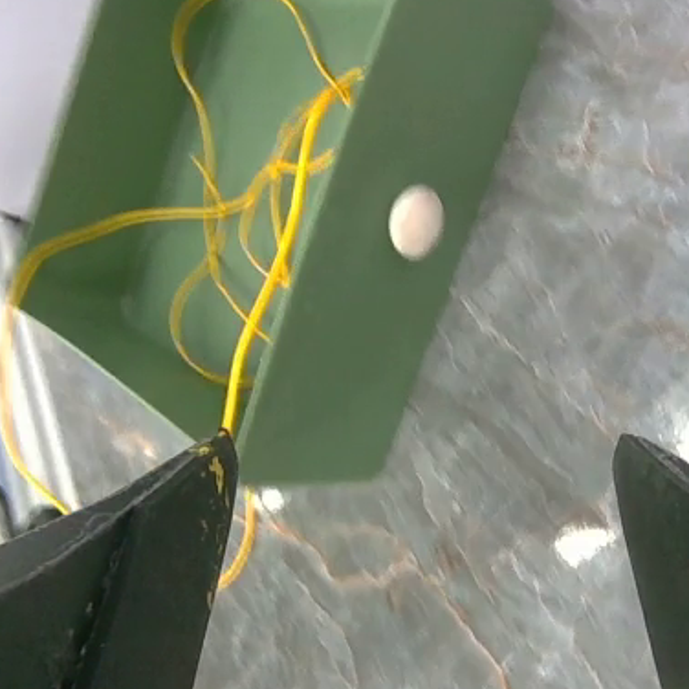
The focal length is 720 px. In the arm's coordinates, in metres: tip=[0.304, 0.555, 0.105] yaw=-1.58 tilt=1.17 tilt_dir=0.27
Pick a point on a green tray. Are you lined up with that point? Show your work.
Green tray: at (424, 0)
Spot straight below the gripper: (580, 472)
Gap right in the picture ≈ -0.013 m
Gap up in the picture ≈ 0.129 m
Picture right, in the arm's axes = (cos(yaw), sin(yaw)) = (cos(-1.58), sin(-1.58)) = (-0.009, -1.000)
Picture up, in the arm's axes = (-sin(yaw), cos(yaw)) = (1.000, -0.009)
Move = gap right × picture right + gap up × picture up = -0.013 × (-0.009, -1.000) + 0.129 × (1.000, -0.009) = (0.129, 0.012) m
New position = tip + move = (0.304, 0.555) + (0.129, 0.012) = (0.433, 0.567) m
Distance to move = √(0.129² + 0.012²) = 0.130 m
Lined up (within 0.02 m)? 0.130 ≥ 0.02, so no
